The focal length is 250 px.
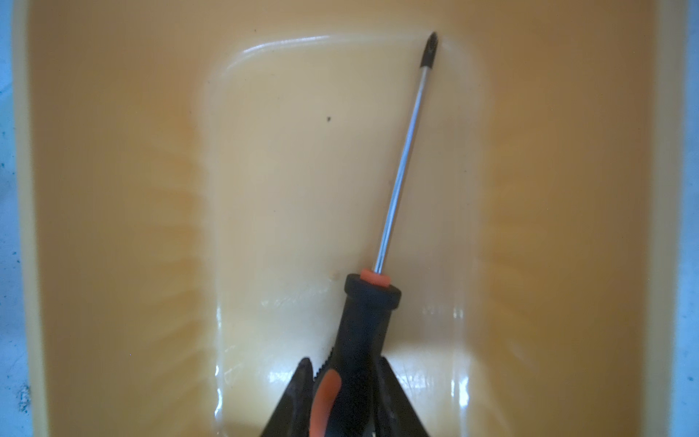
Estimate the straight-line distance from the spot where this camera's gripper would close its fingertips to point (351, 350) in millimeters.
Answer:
7

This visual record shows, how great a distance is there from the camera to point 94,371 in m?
0.085

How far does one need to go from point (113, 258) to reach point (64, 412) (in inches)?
1.82

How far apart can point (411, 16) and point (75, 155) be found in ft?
0.439

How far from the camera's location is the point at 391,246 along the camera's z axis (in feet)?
0.399

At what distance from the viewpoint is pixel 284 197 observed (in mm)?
125

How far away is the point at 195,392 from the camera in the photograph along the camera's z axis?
12.7cm

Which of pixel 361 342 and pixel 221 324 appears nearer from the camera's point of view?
pixel 361 342

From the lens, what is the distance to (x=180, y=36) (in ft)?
0.331

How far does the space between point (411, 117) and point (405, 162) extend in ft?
0.065

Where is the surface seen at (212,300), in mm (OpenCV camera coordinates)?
(-71, 36, 133)

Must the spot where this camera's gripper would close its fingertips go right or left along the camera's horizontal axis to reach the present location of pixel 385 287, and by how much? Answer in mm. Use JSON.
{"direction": "right", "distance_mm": 19}

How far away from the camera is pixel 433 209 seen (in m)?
0.117

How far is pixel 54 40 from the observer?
7.3cm

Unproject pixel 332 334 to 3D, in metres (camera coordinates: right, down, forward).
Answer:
(-0.006, 0.052, 0.129)

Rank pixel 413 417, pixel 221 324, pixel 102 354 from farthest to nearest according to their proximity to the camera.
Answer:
pixel 221 324 > pixel 102 354 > pixel 413 417

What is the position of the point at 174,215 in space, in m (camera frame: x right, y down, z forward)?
(-0.078, -0.006, 0.113)

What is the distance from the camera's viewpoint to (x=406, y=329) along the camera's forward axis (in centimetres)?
12.4

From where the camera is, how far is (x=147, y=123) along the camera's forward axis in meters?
0.101

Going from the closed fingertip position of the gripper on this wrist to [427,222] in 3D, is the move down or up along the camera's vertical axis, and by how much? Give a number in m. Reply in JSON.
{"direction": "up", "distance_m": 0.053}

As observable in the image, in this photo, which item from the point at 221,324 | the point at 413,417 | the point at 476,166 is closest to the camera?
the point at 413,417

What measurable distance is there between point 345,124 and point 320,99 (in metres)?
0.016

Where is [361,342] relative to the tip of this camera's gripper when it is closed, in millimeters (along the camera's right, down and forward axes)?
(8, -8, 4)

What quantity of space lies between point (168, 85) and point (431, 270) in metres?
0.142

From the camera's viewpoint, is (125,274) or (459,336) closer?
(125,274)

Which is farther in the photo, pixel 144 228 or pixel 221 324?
pixel 221 324

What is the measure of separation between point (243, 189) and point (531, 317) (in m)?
0.135
